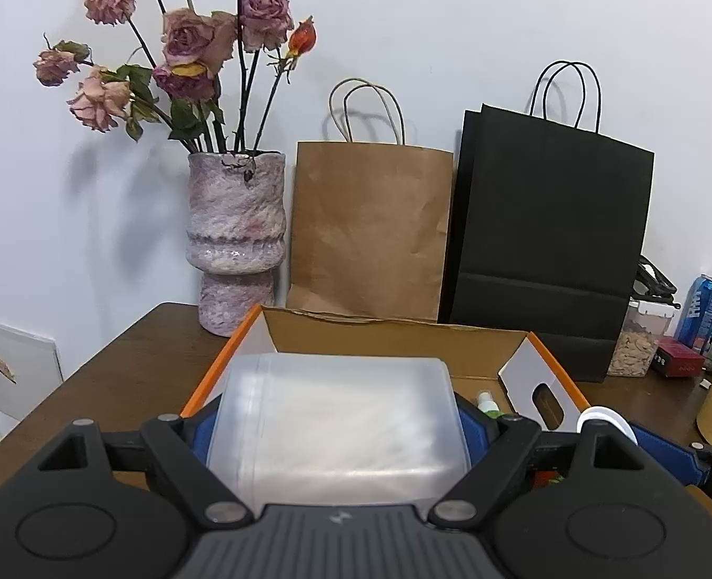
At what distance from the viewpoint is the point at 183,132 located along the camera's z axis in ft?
1.338

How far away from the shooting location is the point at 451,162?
0.463 metres

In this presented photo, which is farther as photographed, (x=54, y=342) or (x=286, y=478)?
(x=54, y=342)

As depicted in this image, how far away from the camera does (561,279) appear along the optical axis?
17.19 inches

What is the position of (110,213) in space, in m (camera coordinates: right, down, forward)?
(-0.420, -0.134, 0.572)

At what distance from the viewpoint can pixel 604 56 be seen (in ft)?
1.398

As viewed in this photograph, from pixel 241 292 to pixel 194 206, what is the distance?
124 millimetres

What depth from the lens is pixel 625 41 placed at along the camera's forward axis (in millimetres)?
410

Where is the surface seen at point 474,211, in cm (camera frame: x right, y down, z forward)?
(13.5, -8.8, 42.5)

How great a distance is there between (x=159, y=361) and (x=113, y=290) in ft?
0.978

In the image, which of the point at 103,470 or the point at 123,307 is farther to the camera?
the point at 123,307

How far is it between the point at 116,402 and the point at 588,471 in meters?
0.406

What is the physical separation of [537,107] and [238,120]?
0.427m

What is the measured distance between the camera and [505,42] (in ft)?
1.451

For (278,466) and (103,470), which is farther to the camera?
(278,466)

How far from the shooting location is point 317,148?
19.13 inches

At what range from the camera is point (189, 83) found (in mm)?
320

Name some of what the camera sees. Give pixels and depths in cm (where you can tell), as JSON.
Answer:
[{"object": "open cardboard box", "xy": [397, 337], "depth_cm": 44.4}, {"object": "small bottle", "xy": [488, 403]}, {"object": "brown paper bag", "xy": [371, 234], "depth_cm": 48.3}, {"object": "translucent plastic container", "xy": [339, 423], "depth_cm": 10.2}, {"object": "brown table", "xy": [134, 360], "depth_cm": 41.2}, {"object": "black paper bag", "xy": [550, 245], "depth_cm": 42.8}]
